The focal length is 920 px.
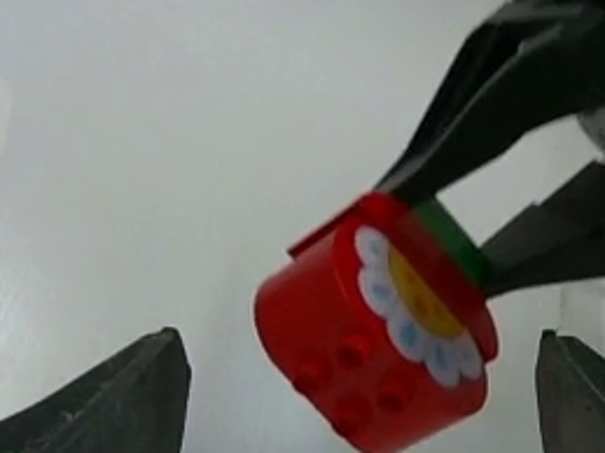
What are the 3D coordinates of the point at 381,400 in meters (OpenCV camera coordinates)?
(0.021, 0.045, 0.238)

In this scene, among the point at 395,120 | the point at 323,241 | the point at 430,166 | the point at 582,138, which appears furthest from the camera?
the point at 582,138

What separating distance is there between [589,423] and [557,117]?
5.30 inches

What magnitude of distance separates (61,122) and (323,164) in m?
0.148

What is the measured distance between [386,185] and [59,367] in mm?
185

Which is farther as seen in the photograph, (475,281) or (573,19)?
(475,281)

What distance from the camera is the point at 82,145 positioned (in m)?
0.456

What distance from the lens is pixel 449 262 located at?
0.901 ft

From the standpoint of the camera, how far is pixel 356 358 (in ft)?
0.767

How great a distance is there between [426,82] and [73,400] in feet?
1.713

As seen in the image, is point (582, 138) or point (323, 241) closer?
point (323, 241)

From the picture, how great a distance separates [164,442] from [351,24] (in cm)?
49.3

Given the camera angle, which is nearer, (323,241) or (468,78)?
(323,241)

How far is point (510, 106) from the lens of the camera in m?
0.238

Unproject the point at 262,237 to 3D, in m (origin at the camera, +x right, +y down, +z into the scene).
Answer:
(-0.020, 0.006, 0.485)

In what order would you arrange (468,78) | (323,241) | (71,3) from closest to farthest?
(323,241) < (468,78) < (71,3)

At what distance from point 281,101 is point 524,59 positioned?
323 mm

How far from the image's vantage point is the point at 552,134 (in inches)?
25.97

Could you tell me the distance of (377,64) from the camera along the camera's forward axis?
0.596 meters

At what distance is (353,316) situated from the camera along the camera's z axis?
231mm

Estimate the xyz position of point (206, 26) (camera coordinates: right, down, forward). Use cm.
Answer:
(-5.4, -11.5, 53.6)

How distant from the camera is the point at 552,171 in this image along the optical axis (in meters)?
0.638

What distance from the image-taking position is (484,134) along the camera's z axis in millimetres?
249
